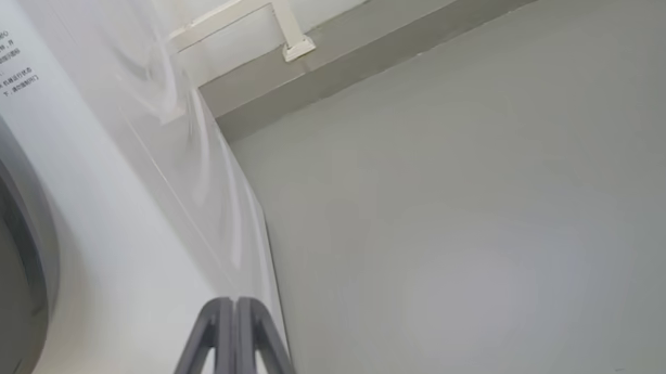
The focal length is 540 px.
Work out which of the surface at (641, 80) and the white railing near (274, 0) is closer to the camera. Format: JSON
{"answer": "surface at (641, 80)"}

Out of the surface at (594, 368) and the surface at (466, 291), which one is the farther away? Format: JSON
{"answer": "surface at (466, 291)"}

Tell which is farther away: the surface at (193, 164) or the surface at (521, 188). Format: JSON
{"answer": "surface at (521, 188)"}

